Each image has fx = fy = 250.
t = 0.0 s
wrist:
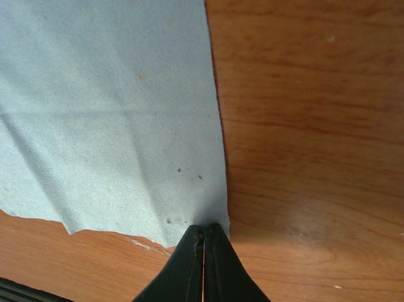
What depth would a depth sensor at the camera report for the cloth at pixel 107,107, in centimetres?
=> Approximately 7.6 cm.
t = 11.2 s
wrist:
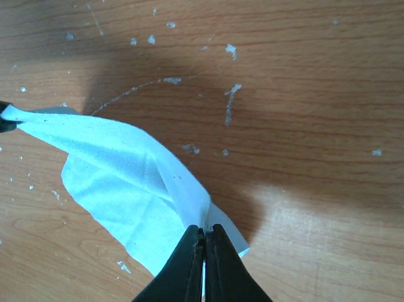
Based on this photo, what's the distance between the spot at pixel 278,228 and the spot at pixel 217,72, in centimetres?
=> Approximately 8.2 cm.
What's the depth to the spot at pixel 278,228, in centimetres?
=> Approximately 12.2 cm.
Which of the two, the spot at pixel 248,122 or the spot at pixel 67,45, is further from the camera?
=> The spot at pixel 67,45.
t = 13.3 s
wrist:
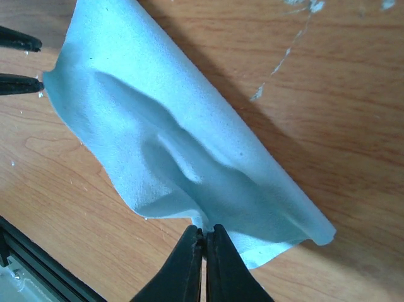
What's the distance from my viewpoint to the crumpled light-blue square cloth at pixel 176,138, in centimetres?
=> Approximately 10.3 cm.
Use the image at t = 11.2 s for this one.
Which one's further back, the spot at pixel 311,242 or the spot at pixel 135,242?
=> The spot at pixel 135,242.
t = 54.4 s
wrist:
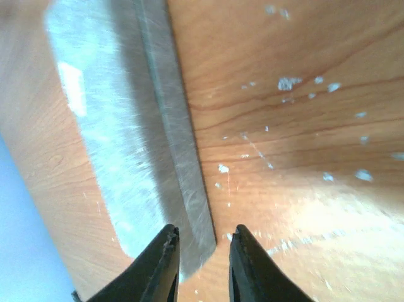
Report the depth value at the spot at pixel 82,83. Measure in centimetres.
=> Approximately 12.8 cm.
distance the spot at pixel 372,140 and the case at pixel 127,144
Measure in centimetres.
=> Approximately 10.1 cm.
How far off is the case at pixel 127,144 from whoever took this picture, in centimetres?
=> Approximately 12.1 cm.
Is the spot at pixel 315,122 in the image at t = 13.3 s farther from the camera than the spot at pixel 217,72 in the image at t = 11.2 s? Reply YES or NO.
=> NO.
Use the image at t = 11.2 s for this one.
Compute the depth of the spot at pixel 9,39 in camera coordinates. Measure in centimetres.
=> Approximately 18.3 cm.
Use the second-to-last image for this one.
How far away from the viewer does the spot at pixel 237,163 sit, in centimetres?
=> Approximately 9.1 cm.
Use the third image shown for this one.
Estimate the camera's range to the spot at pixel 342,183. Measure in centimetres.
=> Approximately 7.9 cm.
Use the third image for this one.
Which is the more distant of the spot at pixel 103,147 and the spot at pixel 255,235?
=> The spot at pixel 103,147.
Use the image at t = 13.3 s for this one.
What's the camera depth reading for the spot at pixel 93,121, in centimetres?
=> Approximately 12.1 cm.
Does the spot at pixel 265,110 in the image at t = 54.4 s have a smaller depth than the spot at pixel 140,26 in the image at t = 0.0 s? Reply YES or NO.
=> NO.
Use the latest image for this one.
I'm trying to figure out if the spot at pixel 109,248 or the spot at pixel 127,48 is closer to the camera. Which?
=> The spot at pixel 127,48.
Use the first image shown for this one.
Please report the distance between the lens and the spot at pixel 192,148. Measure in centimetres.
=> Approximately 7.5 cm.
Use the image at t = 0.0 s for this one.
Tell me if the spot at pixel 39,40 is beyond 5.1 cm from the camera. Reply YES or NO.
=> YES.
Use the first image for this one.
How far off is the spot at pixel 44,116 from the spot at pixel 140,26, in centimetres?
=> Approximately 5.2 cm.
